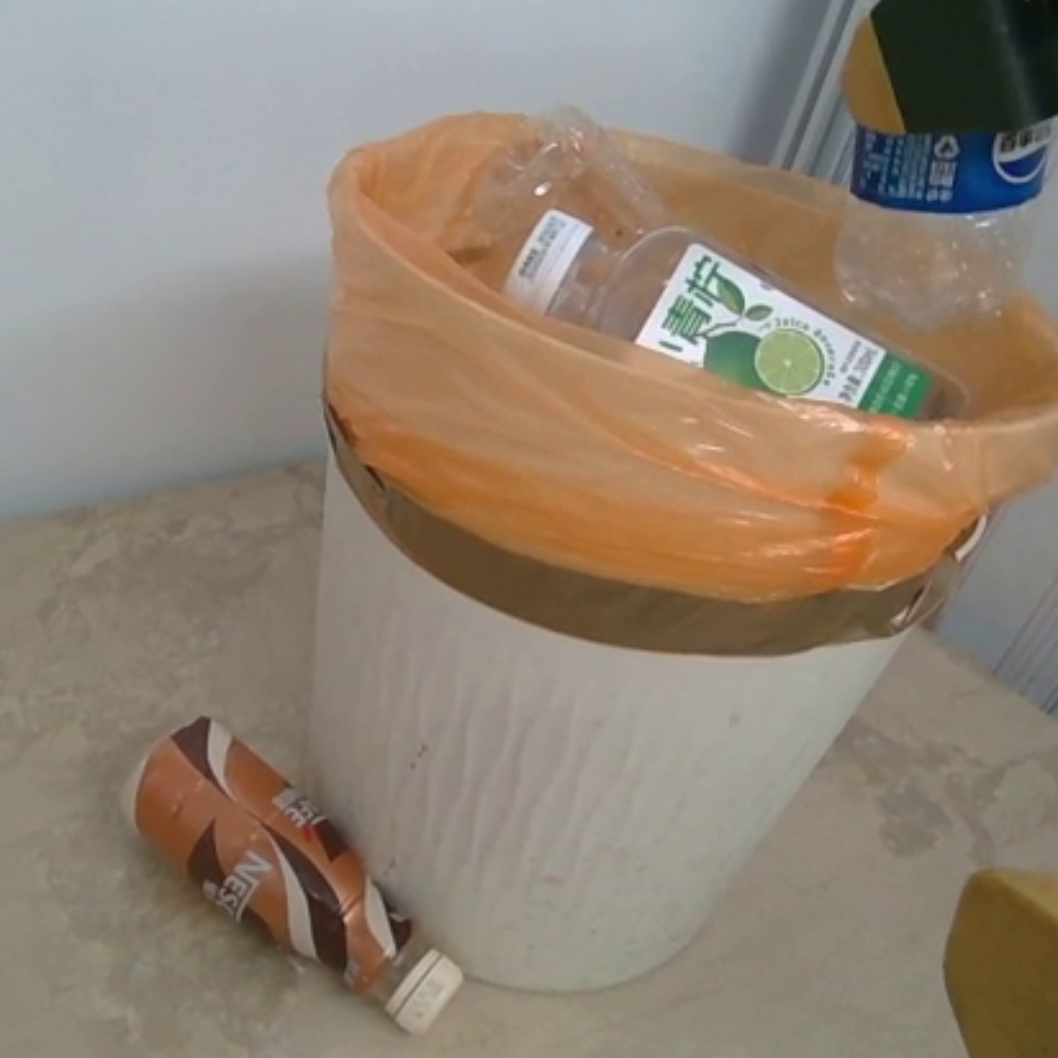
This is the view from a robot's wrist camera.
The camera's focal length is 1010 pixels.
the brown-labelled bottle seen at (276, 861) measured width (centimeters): 5
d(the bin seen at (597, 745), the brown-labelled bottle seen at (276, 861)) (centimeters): 15
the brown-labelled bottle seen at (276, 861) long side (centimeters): 16
